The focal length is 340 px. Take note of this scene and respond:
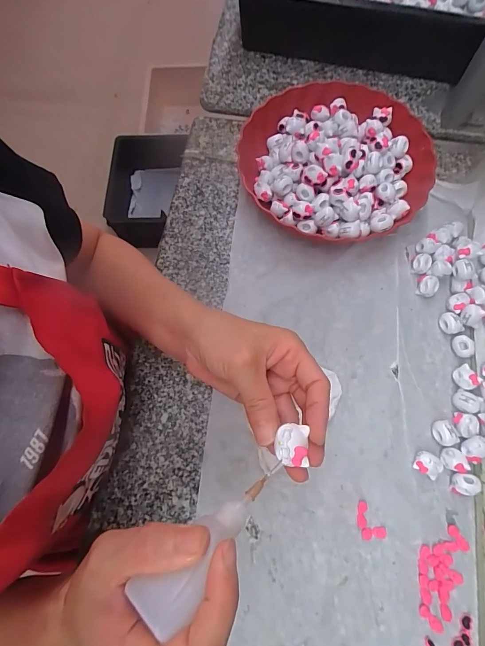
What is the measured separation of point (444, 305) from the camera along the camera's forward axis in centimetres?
41.8

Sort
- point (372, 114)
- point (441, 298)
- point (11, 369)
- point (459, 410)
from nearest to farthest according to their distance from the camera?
point (11, 369) → point (459, 410) → point (441, 298) → point (372, 114)

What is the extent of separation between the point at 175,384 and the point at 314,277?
0.21 metres

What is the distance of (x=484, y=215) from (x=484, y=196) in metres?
0.03

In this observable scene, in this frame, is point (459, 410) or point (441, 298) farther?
point (441, 298)

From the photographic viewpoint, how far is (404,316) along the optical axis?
1.375ft

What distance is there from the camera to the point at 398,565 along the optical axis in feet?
1.11

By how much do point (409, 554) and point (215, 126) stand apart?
0.60m

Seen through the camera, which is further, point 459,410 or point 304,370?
point 459,410

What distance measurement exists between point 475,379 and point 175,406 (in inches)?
13.13

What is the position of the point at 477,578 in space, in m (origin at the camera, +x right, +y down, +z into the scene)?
(0.227, 0.248, 0.333)

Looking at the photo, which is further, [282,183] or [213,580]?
[282,183]

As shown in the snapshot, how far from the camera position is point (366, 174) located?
44.1 cm

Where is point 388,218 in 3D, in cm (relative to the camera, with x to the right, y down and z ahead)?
(17.4, -12.5, 41.1)

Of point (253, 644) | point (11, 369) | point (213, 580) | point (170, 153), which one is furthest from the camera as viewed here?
point (170, 153)

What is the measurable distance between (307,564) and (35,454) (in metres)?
0.28

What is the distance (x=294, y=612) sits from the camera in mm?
331

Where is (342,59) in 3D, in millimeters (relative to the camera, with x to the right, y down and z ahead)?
(159, -416, 544)

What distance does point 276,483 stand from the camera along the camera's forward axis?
1.195 ft

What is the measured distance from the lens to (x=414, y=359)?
1.323 feet

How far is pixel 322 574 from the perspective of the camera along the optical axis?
0.34 m

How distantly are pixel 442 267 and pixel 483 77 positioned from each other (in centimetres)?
25.9

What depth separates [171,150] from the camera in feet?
4.36
